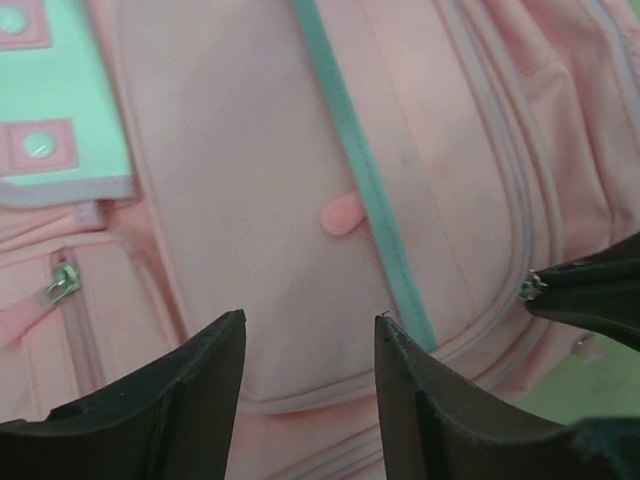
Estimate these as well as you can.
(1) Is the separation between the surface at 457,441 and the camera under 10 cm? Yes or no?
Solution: Yes
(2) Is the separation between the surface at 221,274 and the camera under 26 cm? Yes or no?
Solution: Yes
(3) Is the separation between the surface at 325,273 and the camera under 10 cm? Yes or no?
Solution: No
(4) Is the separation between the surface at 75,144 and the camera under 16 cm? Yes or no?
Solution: No
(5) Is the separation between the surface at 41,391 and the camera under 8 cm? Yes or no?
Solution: No
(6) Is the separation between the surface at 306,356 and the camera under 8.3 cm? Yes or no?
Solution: No
